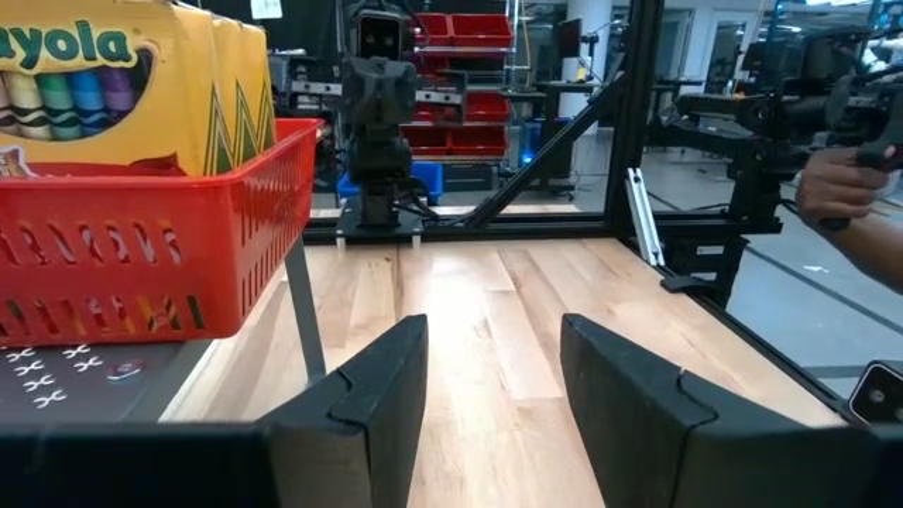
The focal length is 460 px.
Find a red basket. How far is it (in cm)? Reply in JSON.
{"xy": [481, 30], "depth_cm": 391.9}
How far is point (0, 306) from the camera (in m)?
0.133
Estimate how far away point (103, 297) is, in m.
0.134
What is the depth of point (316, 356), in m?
0.371
